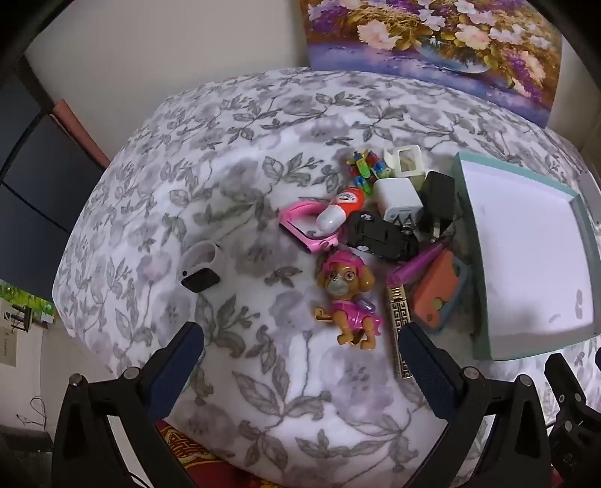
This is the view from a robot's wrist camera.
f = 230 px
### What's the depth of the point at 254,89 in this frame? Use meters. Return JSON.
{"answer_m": 0.391}

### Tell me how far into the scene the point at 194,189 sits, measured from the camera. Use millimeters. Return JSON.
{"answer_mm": 293}

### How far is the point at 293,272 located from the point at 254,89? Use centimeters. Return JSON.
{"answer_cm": 42.1}

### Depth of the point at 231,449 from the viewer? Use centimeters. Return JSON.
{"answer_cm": 15.9}

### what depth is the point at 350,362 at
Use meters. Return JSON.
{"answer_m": 0.178}

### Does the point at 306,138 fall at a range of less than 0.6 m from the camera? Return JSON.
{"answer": true}

